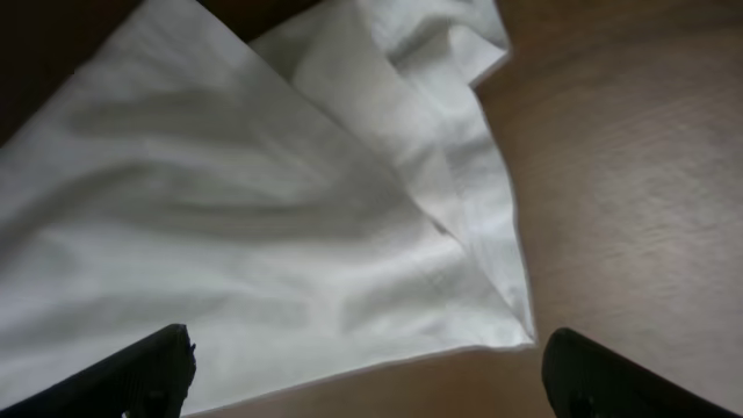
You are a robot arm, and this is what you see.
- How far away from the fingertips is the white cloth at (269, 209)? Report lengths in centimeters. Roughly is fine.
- The Euclidean distance from the gripper fingertips to the white cloth at (269, 209) is 9 centimeters.
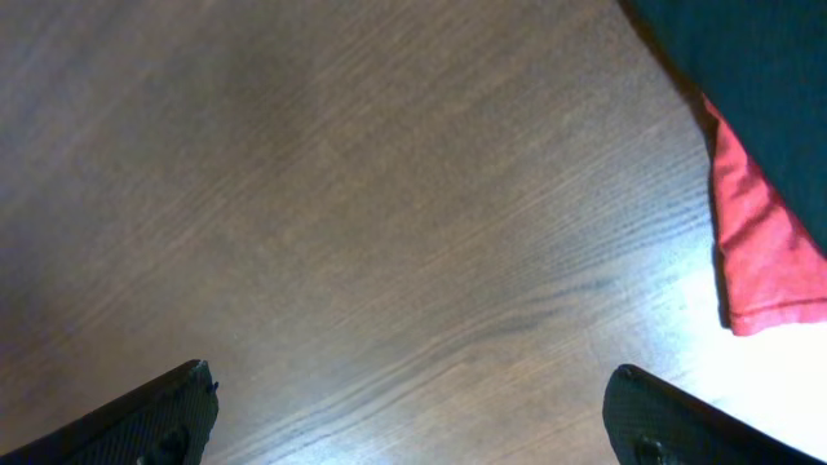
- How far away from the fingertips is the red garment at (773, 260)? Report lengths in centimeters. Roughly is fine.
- The Euclidean distance from the gripper fingertips to the red garment at (773, 260) is 24 centimeters.
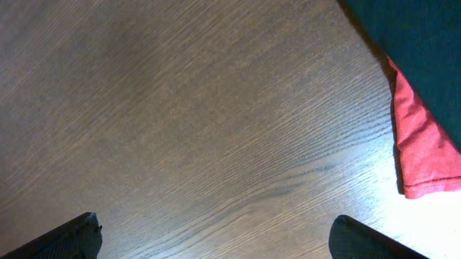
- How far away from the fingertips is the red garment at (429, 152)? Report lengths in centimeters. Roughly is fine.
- The Euclidean distance from the gripper fingertips to the red garment at (429, 152) is 24 centimeters.
